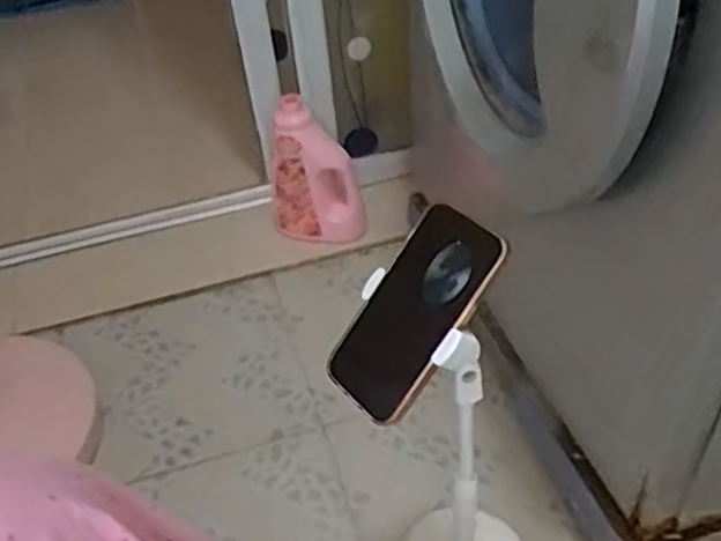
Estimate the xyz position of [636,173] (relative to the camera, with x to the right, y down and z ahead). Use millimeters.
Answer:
(184, -64, 506)

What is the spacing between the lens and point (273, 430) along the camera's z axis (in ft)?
2.895

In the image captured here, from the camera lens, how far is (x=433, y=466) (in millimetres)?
827

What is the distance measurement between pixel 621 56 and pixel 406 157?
28.33 inches

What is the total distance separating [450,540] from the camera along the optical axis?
74.8 centimetres

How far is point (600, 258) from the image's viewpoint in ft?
1.889

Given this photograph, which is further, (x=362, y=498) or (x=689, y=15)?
(x=362, y=498)

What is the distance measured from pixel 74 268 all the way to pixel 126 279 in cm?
9.6

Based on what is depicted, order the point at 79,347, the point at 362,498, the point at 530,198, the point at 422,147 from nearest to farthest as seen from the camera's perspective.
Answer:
the point at 530,198
the point at 362,498
the point at 79,347
the point at 422,147

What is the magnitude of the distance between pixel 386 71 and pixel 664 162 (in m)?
0.707

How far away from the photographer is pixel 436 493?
0.800 metres

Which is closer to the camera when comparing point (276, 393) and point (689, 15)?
point (689, 15)

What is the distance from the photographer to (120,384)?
954mm

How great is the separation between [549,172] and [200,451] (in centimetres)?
53.1

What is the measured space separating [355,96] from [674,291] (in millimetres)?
711

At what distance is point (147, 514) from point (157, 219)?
90.3cm

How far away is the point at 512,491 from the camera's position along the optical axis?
31.16 inches

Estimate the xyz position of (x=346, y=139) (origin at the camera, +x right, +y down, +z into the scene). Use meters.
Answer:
(-0.022, -0.203, 1.171)

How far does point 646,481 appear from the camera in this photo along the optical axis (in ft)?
2.016

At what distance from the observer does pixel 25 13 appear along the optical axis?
71.59 inches

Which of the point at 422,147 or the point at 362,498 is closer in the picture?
the point at 362,498

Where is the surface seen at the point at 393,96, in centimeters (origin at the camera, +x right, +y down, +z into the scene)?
(5.1, -27.0, 117.5)

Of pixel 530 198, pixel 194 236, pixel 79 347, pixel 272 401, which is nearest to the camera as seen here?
pixel 530 198
